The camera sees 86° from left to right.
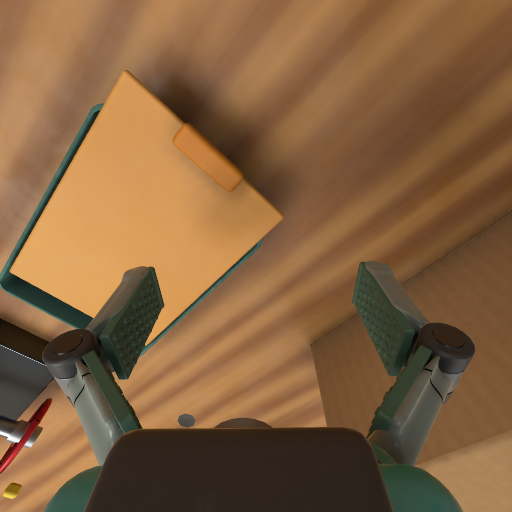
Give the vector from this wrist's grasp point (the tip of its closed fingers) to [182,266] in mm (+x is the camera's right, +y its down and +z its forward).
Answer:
(-54, -6, 63)

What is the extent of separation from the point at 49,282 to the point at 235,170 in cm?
17.0

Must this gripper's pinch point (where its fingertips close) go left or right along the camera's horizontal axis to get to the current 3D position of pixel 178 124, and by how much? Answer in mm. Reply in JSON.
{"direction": "left", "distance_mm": 43}

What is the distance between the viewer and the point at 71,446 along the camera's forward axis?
41.9cm

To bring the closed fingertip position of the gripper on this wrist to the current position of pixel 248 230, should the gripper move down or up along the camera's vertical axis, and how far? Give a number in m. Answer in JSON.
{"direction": "up", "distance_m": 0.031}

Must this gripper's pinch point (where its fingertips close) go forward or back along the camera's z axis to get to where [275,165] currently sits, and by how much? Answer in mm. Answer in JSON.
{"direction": "forward", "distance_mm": 65}

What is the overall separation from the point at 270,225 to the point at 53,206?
0.140m

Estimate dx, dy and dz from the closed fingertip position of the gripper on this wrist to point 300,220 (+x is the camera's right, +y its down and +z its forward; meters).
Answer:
(0.036, -0.043, 0.087)

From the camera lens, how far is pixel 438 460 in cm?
16.0

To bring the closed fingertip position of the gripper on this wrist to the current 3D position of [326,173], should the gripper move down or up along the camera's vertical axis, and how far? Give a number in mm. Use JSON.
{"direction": "up", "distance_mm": 75}

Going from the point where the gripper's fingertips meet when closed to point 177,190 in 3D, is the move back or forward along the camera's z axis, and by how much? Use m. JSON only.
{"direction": "forward", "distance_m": 0.034}

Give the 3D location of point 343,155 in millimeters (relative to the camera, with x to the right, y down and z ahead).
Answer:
(63, -72, 196)

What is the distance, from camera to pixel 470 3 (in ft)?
0.504

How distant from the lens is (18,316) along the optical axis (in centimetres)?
28.0

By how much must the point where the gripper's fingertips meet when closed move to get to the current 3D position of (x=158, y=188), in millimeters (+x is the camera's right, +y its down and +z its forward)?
(-61, -55, 33)

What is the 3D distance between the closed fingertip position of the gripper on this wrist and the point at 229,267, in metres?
0.067

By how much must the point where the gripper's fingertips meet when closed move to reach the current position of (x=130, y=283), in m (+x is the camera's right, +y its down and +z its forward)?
(-0.054, -0.002, -0.018)

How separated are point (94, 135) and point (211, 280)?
0.379 feet

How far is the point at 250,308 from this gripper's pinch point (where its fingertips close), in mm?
142

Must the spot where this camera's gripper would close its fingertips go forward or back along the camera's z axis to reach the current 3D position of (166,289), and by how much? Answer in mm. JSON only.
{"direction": "forward", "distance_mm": 74}
